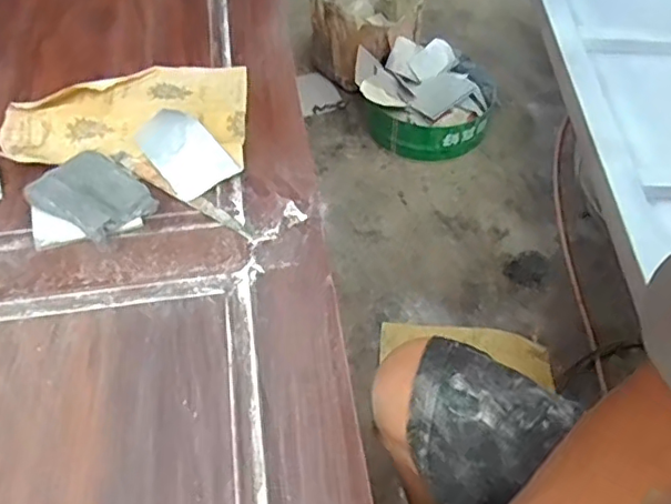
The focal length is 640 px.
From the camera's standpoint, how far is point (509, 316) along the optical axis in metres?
1.056

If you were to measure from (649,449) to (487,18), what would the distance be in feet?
5.132

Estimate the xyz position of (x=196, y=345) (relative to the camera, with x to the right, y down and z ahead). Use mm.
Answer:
(-120, 82, 567)

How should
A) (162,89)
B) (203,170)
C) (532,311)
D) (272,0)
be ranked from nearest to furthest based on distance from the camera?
(203,170), (162,89), (272,0), (532,311)

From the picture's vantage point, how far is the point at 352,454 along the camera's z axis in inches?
19.84

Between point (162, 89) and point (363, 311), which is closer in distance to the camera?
point (162, 89)

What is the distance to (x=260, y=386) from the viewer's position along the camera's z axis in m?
0.547

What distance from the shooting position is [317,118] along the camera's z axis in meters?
1.347

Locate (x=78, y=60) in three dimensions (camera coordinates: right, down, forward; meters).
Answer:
(-0.316, -0.236, 0.810)

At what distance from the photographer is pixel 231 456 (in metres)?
0.506

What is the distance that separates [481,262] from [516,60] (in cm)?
63.6

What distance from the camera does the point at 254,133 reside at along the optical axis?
0.733 metres

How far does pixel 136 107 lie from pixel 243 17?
8.76 inches

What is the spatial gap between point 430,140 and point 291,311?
2.425 feet

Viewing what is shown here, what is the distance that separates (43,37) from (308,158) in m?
0.391

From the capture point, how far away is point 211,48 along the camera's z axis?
830 mm

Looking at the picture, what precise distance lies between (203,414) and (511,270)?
0.731m

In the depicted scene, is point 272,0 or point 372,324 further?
point 372,324

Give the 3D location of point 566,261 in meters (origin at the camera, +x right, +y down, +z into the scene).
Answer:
(0.413, 0.017, 1.117)

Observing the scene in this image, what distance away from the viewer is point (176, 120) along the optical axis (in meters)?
0.708

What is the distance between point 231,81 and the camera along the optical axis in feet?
2.613

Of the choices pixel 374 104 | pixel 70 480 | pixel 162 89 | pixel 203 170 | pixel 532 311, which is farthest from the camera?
pixel 374 104

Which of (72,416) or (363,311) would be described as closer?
(72,416)
